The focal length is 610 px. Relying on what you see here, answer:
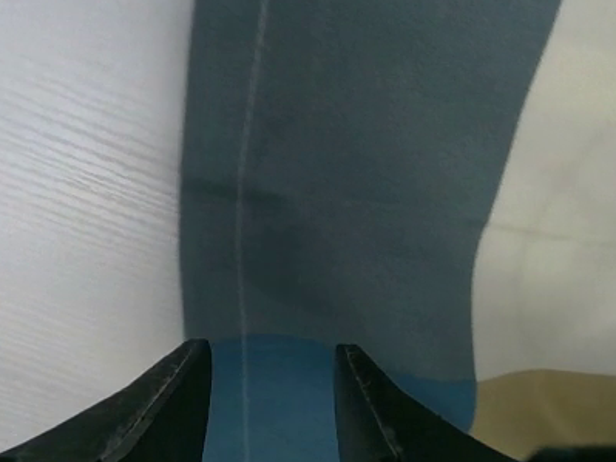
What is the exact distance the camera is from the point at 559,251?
8.64 inches

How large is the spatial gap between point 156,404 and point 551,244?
0.167m

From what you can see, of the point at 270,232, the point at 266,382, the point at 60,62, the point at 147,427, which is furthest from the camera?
the point at 266,382

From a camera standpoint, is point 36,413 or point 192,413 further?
point 36,413

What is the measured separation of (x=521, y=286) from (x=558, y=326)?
2.5 cm

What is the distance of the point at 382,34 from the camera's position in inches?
7.40

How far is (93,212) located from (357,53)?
0.099m

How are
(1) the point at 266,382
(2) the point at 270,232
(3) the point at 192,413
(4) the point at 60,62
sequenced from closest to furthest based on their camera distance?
(3) the point at 192,413 < (4) the point at 60,62 < (2) the point at 270,232 < (1) the point at 266,382

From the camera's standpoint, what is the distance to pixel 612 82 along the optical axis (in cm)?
20.0

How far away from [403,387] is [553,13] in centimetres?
13.9

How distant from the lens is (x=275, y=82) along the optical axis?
190mm

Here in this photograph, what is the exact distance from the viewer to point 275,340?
221mm

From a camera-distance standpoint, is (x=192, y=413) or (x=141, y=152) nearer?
(x=192, y=413)

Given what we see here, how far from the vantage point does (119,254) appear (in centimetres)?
20.4

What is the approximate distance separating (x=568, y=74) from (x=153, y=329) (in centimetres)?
16.4

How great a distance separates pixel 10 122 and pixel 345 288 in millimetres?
122

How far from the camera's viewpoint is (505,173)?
0.207 meters

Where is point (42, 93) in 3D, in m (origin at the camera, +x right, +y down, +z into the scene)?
(-0.081, -0.041, 0.185)

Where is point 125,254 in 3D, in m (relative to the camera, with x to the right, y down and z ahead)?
(-0.062, 0.008, 0.205)

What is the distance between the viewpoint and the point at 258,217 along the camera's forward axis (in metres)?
0.204

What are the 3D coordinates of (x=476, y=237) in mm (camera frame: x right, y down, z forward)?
(59, 2, 214)

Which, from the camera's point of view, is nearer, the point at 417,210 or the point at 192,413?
the point at 192,413

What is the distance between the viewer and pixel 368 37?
188 millimetres
